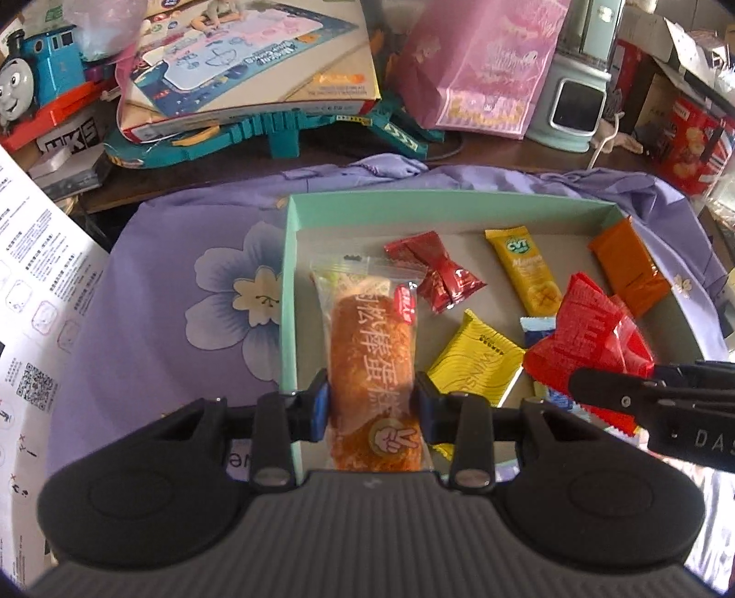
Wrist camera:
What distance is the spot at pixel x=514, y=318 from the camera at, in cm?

roughly 29.0 centimetres

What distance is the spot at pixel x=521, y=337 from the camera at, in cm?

roughly 27.8 centimetres

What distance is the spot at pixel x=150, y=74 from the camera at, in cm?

roughly 28.3 centimetres

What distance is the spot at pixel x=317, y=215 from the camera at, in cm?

roughly 30.9 centimetres

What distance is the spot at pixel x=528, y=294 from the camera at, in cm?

roughly 29.3 centimetres

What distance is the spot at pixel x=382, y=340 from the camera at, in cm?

roughly 14.2 centimetres

